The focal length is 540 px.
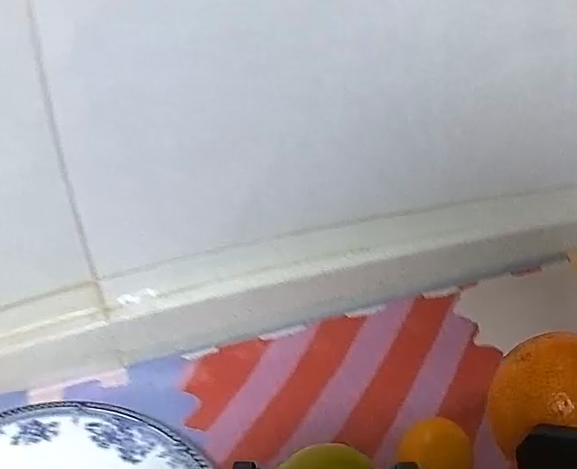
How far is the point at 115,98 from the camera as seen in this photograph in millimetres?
253

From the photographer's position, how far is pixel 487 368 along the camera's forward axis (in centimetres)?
28.1

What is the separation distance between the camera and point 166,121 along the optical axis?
0.265m

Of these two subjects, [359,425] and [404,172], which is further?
[404,172]

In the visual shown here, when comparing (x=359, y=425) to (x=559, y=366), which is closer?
(x=559, y=366)

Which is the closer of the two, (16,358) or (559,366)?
(559,366)

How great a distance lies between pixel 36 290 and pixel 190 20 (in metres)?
0.168

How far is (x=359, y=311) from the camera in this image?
322 millimetres

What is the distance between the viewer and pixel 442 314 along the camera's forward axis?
1.056 ft

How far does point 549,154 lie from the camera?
338mm

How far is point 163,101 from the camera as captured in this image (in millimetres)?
260

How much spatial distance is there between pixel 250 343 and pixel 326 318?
4.9 centimetres

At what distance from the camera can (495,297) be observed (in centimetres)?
33.0

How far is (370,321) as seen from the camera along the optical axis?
12.48 inches

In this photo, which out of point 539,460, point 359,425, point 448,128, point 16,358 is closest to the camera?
point 539,460

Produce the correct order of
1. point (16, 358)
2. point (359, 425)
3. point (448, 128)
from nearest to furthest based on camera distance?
point (359, 425), point (16, 358), point (448, 128)

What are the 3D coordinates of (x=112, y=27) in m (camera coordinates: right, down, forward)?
(-0.085, -0.104, 0.237)

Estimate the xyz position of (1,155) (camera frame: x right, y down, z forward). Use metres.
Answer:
(-0.146, -0.046, 0.245)

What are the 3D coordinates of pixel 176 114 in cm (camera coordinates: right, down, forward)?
(-5.7, -6.3, 26.5)

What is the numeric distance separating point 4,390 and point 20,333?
0.037 metres

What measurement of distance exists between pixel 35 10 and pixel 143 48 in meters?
0.059

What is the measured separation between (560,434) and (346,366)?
190 millimetres

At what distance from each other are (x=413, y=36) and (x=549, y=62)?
0.102m
